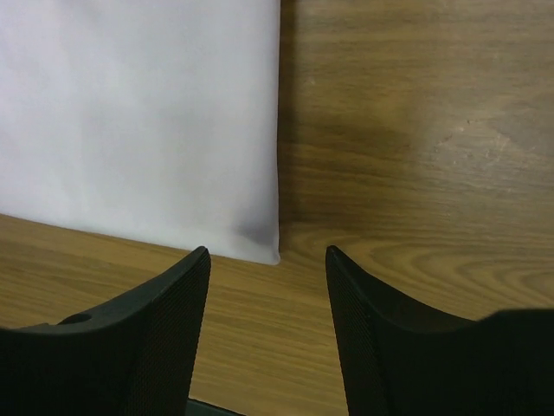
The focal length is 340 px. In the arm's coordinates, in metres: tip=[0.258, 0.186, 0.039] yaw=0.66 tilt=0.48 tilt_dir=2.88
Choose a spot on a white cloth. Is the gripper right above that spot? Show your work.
White cloth: pixel (139, 103)
Spot straight below the gripper: (277, 234)
Offset right in the image ≈ -0.063 m
Offset up in the image ≈ 0.059 m
Image right, in the arm's axes = (cos(yaw), sin(yaw)) = (cos(0.66), sin(0.66)) = (0.790, 0.613)
Image up, in the arm's axes = (-sin(yaw), cos(yaw)) = (-0.613, 0.790)
Move = offset right * image right + offset up * image up = -0.063 * (0.790, 0.613) + 0.059 * (-0.613, 0.790) = (-0.086, 0.008) m
Target = tip + move = (0.258, 0.186) + (-0.086, 0.008) = (0.172, 0.194) m
Length of the move = sqrt((-0.086)^2 + 0.008^2) = 0.086 m
Lined up (within 0.02 m)? 0.086 >= 0.02, so no
